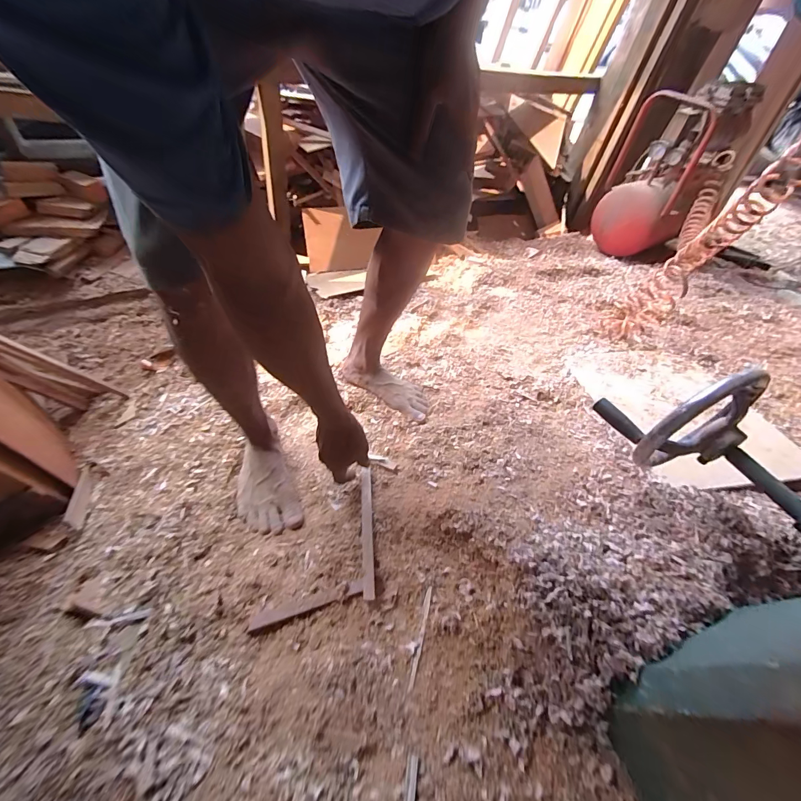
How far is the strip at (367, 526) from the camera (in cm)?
59.4
